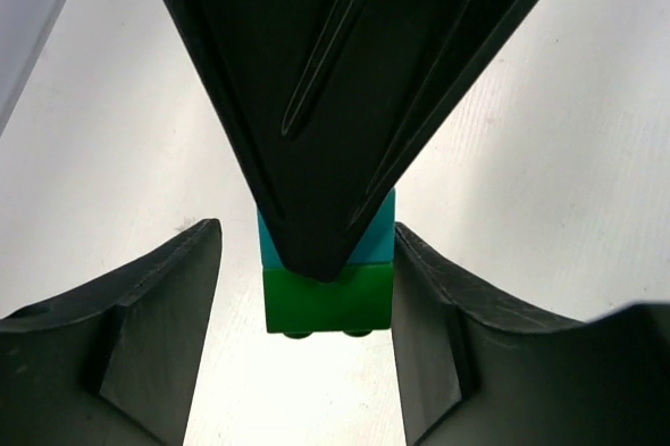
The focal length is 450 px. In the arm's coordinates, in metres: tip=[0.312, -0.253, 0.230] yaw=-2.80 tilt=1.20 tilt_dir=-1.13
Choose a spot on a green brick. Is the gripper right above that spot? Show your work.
Green brick: at (328, 296)
Going straight down, the gripper lands at: (375, 281)
Error right in the image ≈ 0.016 m, after correcting for the viewing angle (in raw pixels, the point is left of the landing spot)
Error up in the image ≈ -0.023 m
Image right, in the arm's axes = (cos(yaw), sin(yaw)) = (cos(-2.80), sin(-2.80)) = (-0.942, -0.335)
Image up, in the arm's axes = (-sin(yaw), cos(yaw)) = (0.335, -0.942)
Move = error right × image right + error up × image up = 0.016 × (-0.942, -0.335) + (-0.023) × (0.335, -0.942) = (-0.023, 0.016) m
Target = tip + move = (0.312, -0.253) + (-0.023, 0.016) = (0.289, -0.237) m
Length of the move = √((-0.023)² + 0.016²) = 0.028 m
Lined up (within 0.02 m)? 0.028 ≥ 0.02, so no
